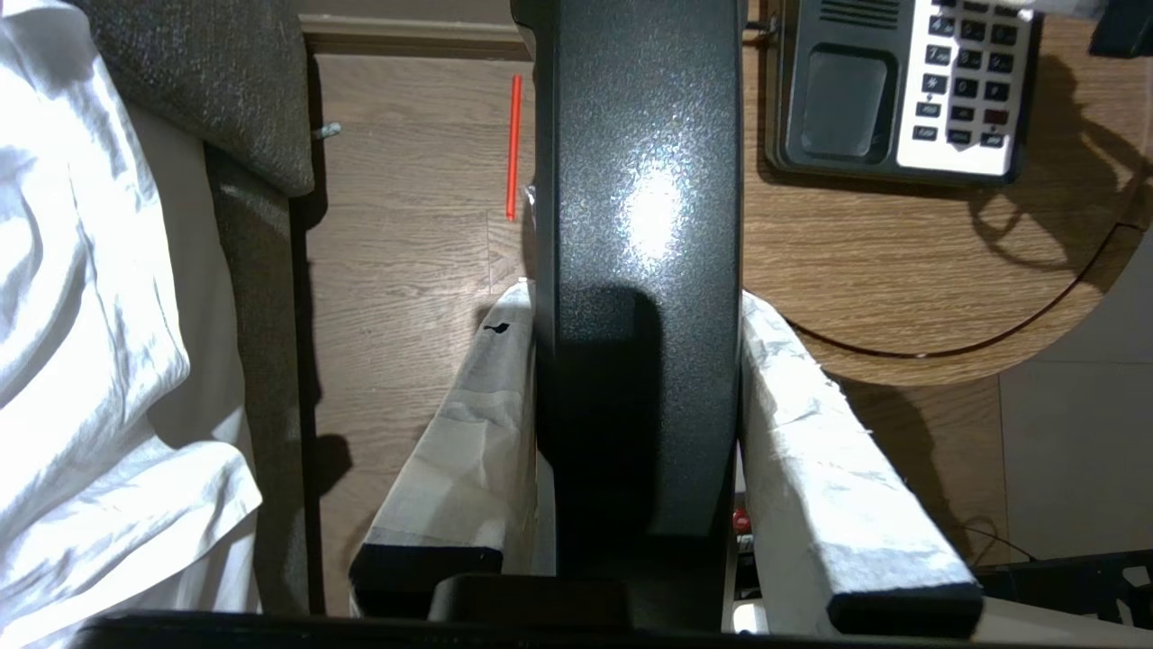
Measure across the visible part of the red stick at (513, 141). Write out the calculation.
Real size: about 24.0 cm
Edge pixels: (510, 220), (517, 75)
Apparent size = sqrt((517 - 510)^2 + (220 - 75)^2) = 145 px
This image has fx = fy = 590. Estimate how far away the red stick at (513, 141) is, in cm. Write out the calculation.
Distance = focal length * real size / apparent size = 590 * 24.0 / 145 = 97.7 cm
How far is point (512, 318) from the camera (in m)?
0.10
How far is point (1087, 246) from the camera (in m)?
0.40
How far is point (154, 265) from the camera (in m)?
0.34
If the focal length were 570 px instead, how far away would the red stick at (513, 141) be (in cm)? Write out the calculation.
Distance = focal length * real size / apparent size = 570 * 24.0 / 145 = 94.3 cm
